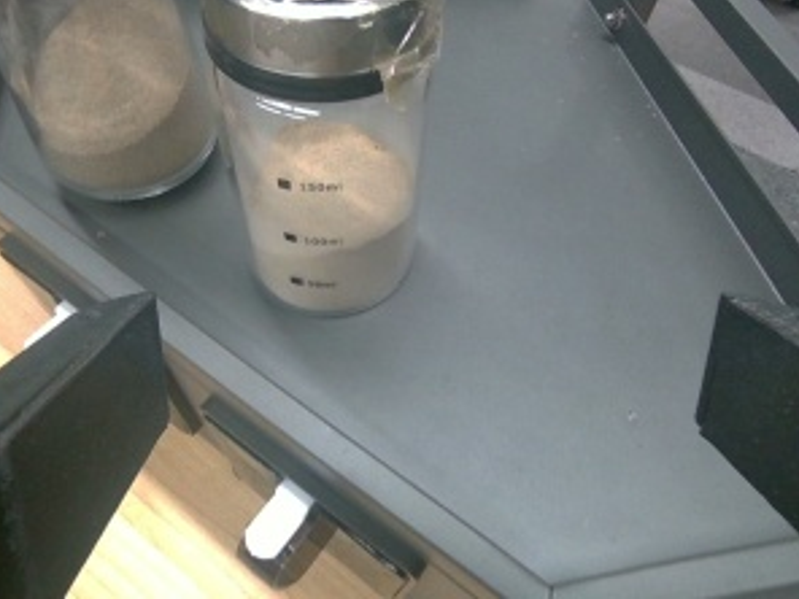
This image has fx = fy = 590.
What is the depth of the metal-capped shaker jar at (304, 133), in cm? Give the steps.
True span ≈ 5.0 cm
Endpoints: (222, 133), (422, 133)
Span in pixels = 422 - 222 = 200 px
Distance from the camera = focal length · true span / span in pixels = 590 · 5.0 / 200 = 14.8 cm
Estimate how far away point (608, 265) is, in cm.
20.7
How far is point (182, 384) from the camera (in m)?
0.197
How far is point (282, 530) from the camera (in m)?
0.167
